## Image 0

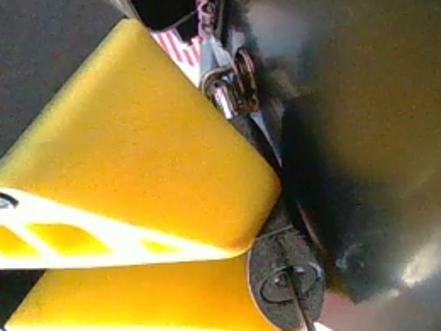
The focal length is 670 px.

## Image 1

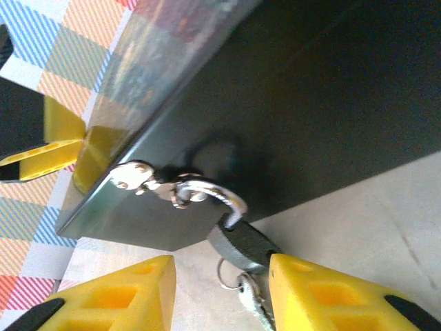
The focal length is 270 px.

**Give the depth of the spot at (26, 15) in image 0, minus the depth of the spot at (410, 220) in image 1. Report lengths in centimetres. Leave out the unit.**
3.5

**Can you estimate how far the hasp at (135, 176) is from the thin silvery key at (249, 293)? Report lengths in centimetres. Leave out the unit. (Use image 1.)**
8.0

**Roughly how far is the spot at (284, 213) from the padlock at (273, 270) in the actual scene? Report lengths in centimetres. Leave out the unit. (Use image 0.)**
1.0

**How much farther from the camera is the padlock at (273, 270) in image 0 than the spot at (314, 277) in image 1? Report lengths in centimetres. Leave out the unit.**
4.1

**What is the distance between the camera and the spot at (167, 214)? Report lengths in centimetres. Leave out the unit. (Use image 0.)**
10.7

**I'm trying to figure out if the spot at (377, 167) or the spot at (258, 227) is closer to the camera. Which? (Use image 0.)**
spot at (377, 167)

